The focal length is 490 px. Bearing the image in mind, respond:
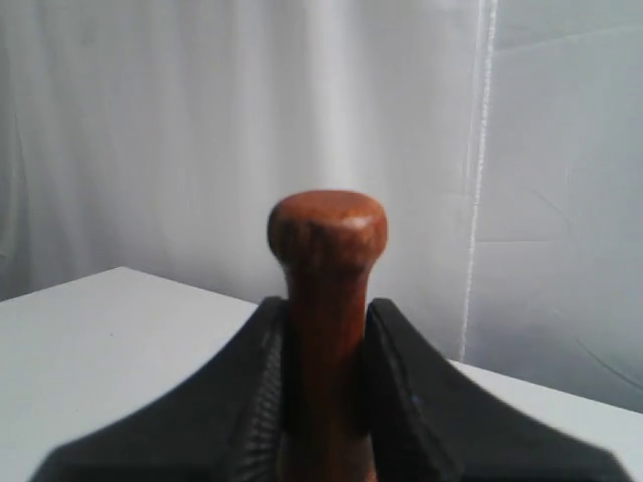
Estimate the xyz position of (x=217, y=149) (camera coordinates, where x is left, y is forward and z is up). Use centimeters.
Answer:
(19.3, 93.3, 13.6)

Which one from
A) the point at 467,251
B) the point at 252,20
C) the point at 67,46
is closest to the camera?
the point at 467,251

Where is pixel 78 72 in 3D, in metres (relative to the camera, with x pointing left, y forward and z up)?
(0.558, 1.157, 0.343)

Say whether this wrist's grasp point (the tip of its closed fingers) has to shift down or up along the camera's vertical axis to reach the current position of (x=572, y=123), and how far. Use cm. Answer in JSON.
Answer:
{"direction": "up", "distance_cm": 15.3}

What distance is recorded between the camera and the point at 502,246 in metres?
0.700

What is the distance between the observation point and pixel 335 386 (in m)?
0.097

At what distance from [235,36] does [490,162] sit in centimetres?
46.8

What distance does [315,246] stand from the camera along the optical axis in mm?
99

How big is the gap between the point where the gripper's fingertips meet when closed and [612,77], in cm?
59.3

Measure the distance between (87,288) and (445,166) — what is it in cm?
77.1

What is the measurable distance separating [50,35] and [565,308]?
1.235m

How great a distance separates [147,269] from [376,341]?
117.7 centimetres

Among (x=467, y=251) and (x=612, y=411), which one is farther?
(x=467, y=251)

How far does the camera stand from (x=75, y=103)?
120.3 centimetres

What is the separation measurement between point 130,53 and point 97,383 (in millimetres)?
673

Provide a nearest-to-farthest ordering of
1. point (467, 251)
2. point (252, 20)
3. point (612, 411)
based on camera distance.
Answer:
1. point (612, 411)
2. point (467, 251)
3. point (252, 20)

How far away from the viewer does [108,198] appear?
4.008 feet

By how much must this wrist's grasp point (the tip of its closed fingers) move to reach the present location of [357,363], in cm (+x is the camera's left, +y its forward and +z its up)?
(-0.5, -3.6, 0.9)

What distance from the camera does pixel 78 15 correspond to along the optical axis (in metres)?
1.101

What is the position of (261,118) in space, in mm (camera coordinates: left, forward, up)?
(100, 849, 175)

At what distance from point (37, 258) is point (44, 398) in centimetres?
113.9

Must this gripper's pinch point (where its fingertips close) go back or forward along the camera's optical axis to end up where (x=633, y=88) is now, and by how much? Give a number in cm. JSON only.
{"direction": "forward", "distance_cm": 44.1}

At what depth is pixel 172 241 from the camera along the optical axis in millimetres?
1097

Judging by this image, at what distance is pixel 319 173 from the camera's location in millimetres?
807

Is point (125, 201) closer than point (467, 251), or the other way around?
point (467, 251)

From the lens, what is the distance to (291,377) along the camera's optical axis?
0.080 m

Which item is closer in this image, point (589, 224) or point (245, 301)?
point (589, 224)
